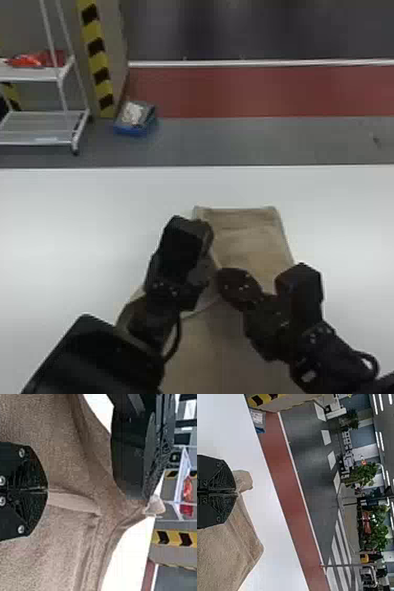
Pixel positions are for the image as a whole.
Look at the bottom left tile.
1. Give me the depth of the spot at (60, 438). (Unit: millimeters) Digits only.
273
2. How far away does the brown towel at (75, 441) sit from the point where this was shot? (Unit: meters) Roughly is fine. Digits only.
0.29
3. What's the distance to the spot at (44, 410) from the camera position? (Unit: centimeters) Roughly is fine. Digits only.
25
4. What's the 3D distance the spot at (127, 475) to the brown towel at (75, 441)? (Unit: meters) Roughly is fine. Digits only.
0.11
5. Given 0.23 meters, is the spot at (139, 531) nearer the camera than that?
No
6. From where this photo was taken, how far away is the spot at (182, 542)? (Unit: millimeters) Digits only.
2063
